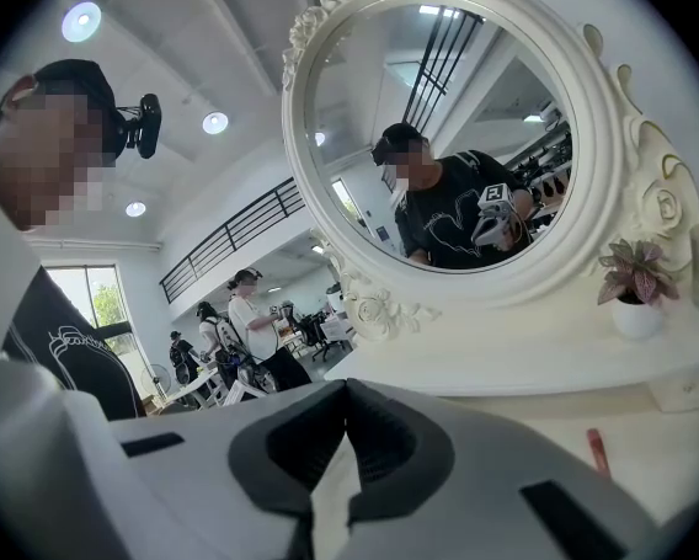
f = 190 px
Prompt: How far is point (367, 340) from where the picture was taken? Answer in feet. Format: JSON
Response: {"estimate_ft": 1.4}

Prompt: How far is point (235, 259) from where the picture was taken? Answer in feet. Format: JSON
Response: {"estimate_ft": 12.9}

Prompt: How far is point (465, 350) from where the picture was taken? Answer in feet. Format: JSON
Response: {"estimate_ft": 0.8}

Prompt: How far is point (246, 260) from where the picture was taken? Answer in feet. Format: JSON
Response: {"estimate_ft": 12.8}

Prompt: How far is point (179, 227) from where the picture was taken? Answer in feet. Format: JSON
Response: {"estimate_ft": 13.3}

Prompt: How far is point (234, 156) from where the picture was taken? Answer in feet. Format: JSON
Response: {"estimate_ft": 12.6}

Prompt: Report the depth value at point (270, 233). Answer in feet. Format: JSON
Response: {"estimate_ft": 12.6}

